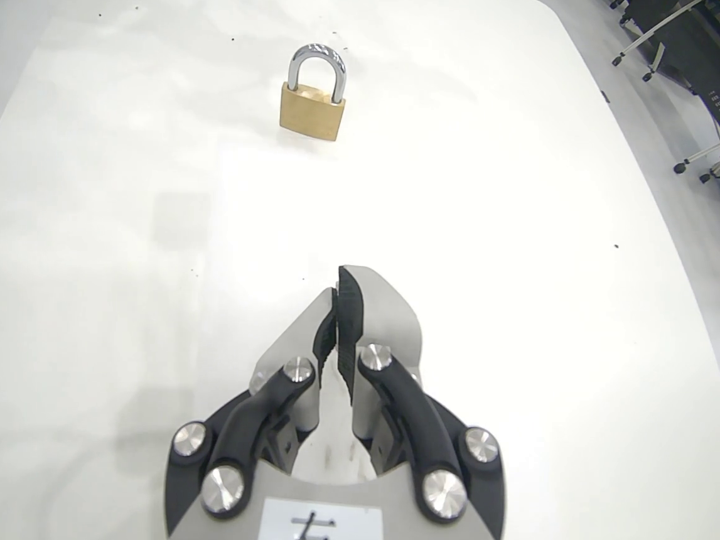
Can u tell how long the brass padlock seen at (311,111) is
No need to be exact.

Probably 59mm.

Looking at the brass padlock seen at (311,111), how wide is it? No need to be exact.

I'd put it at 40mm.

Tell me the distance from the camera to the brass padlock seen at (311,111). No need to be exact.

Around 209mm.

